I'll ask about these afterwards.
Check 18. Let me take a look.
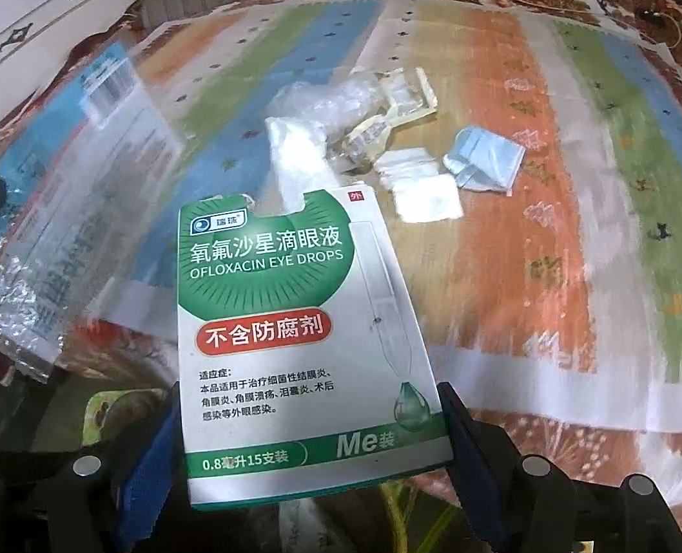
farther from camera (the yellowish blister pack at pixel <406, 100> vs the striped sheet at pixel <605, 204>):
yellowish blister pack
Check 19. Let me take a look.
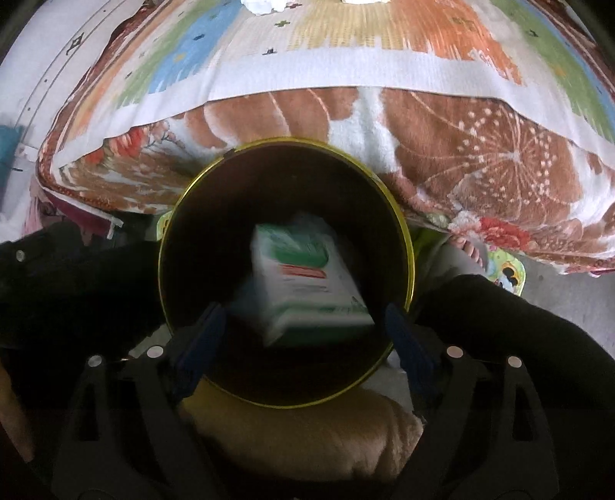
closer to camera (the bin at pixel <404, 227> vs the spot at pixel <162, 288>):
bin at pixel <404, 227>
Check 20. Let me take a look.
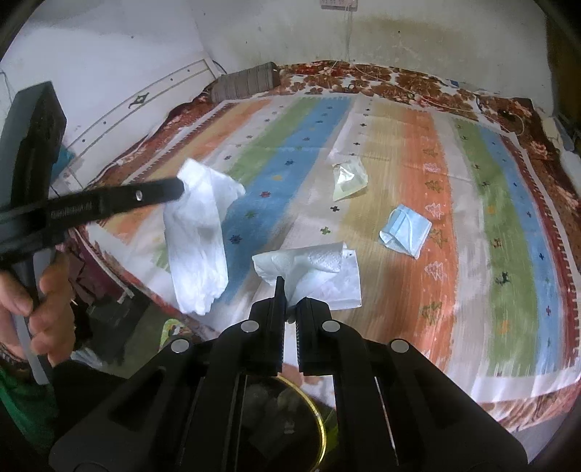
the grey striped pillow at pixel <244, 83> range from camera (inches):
38.9
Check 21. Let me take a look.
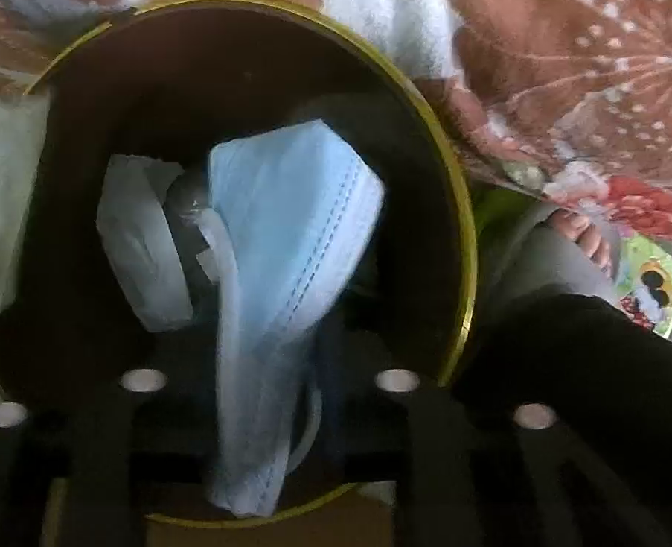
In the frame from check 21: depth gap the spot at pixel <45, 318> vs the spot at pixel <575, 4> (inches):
3.9
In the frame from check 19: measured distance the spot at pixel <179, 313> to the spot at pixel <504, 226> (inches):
15.0
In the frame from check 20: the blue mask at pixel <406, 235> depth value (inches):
11.6
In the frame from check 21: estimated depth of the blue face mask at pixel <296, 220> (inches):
4.1
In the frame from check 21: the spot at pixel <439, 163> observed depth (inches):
6.6
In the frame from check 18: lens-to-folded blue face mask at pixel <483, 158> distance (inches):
13.6
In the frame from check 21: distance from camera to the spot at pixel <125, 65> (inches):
8.1
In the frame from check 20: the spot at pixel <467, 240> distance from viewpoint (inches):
11.7
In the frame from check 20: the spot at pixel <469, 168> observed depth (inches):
15.8
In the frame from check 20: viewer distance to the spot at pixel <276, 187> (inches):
18.1
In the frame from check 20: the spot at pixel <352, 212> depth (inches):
15.1
